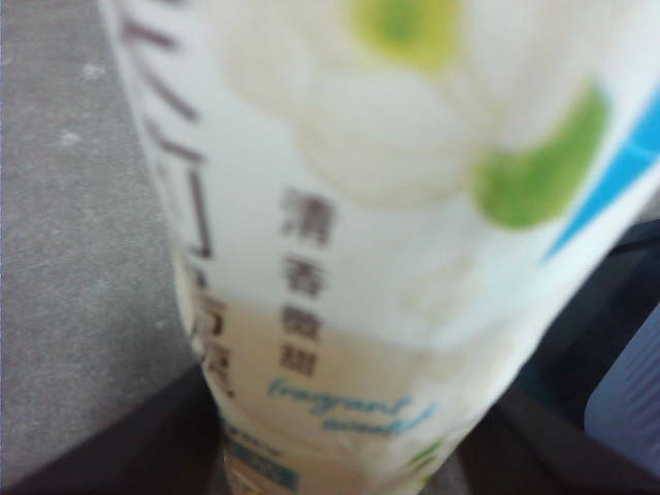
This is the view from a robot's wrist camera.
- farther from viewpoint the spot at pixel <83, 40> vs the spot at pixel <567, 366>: spot at pixel <83, 40>
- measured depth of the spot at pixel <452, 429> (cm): 7.3
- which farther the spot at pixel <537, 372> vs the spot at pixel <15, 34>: spot at pixel <15, 34>
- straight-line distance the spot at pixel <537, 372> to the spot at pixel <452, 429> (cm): 13.4
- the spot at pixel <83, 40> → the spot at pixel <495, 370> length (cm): 37.8
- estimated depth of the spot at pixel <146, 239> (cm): 22.3
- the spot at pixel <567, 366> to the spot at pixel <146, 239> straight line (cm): 19.5
